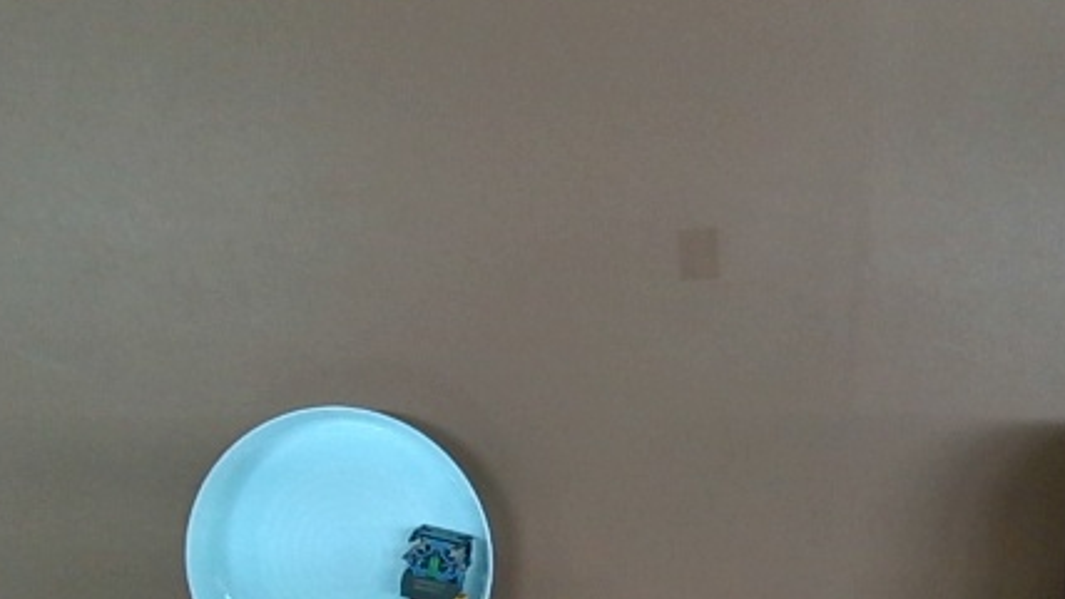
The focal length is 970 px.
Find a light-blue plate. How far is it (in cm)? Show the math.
Location: (309, 510)
Endpoints: (187, 559), (491, 559)
Size in the image = 491 - 187 = 304 px
True size ~ 18.3 cm
Distance from the camera = focal length * true size / size in the image = 970 * 18.3 / 304 = 58.4 cm
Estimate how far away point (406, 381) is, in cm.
58.4
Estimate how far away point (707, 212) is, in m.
0.572
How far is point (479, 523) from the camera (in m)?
0.580
